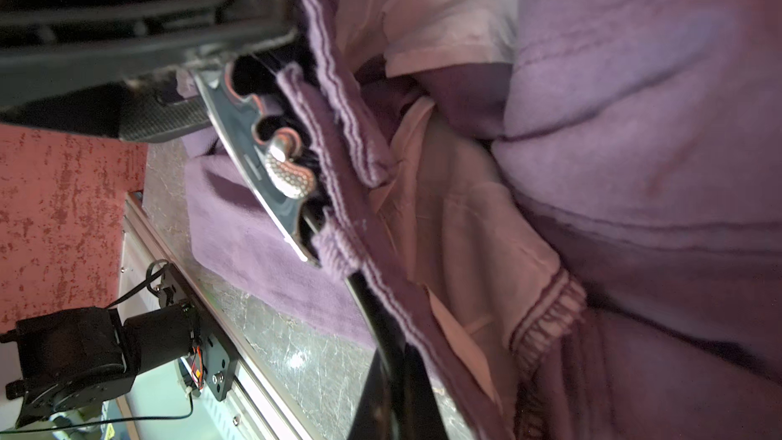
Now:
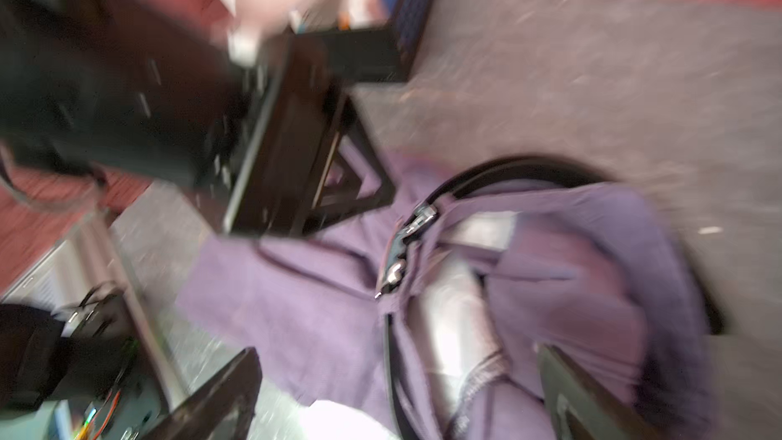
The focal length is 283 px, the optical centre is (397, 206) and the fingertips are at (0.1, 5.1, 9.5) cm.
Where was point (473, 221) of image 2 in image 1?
[444, 19]
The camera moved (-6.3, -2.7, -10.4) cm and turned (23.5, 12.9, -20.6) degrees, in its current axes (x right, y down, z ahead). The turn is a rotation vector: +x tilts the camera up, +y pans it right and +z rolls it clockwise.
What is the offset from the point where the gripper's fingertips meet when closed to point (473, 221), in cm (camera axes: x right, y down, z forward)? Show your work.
Match in image 1: (444, 19)
Lens distortion: small
Without the rotation = (444, 19) rotated by (-23.5, -12.9, 20.6) degrees = (412, 170)
Parallax in x = 412 - 473 = -61 px
Pixels from centre = 412 - 397 = 15 px
Depth = (focal length · move right - pixels from centre · move ahead) / parallax = (283 · (-6.3) - 15 · (-10.4)) / (-61) = (-1782.9 - (-156)) / (-61) = -1626.9 / (-61) = 26.7 cm
Right of the camera = (x - centre x) · depth / focal length = (473 - 397) · 26.7 / 283 = 7.2 cm
Down from the camera = (y - centre y) · depth / focal length = (221 - 206) · 26.7 / 283 = 1.4 cm
Offset = (right, down, depth) - fingertips = (7.2, 1.4, 26.7) - (0.1, 5.1, 9.5) = (7.1, -3.7, 17.2) cm
Between the fingers? no
